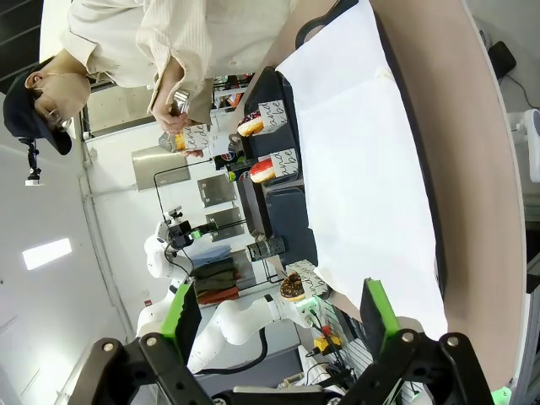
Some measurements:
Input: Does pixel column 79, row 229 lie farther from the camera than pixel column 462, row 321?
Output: Yes
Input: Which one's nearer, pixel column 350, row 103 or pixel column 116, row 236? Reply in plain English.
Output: Pretty sure it's pixel column 350, row 103.
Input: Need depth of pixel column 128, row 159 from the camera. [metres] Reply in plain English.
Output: About 4.29 metres from the camera.
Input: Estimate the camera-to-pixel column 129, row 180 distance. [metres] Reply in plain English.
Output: It's roughly 4.30 metres from the lens.
